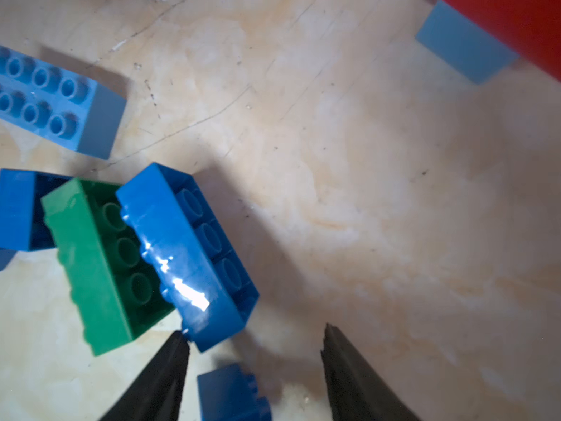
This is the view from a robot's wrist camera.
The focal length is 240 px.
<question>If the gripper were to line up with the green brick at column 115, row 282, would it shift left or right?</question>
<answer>For the green brick at column 115, row 282, it's left.</answer>
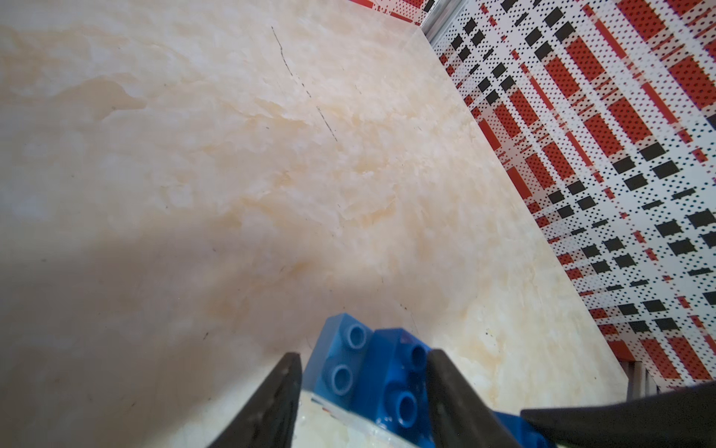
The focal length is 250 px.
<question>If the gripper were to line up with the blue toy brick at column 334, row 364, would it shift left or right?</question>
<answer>For the blue toy brick at column 334, row 364, it's left.</answer>
